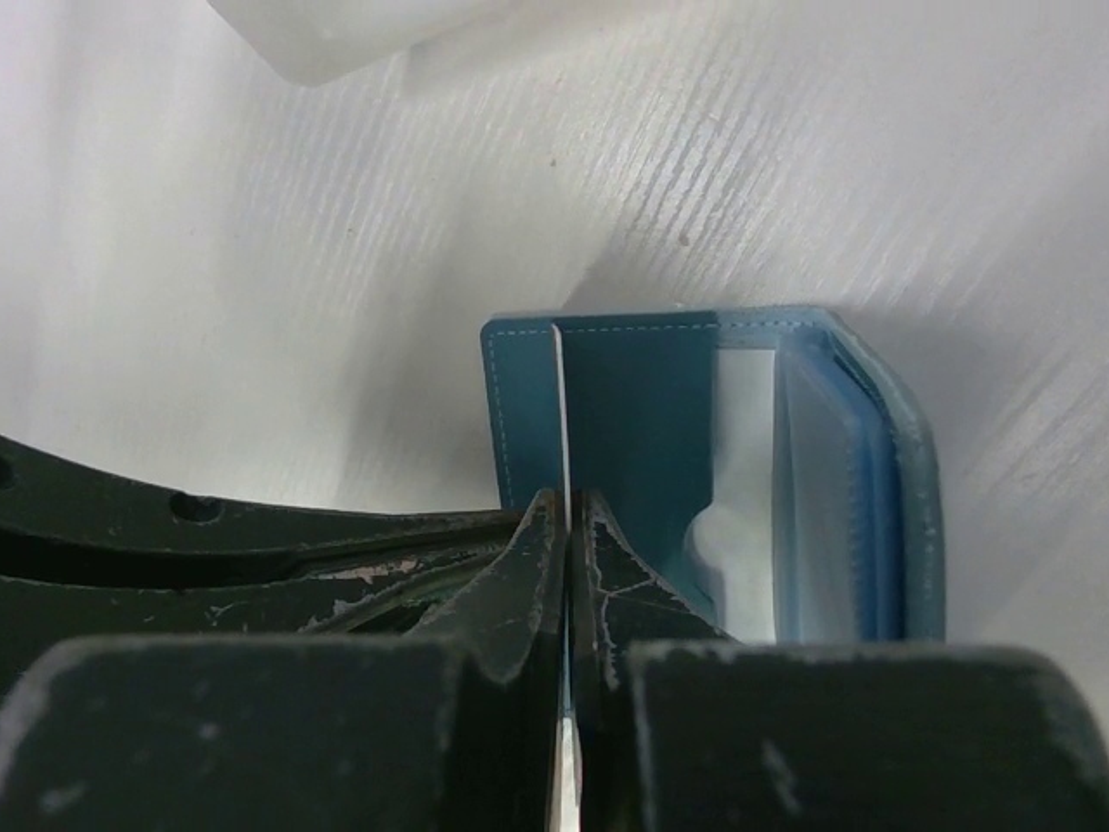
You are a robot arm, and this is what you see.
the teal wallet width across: 6.8 centimeters.
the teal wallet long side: 9.9 centimeters.
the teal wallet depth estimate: 16.7 centimeters.
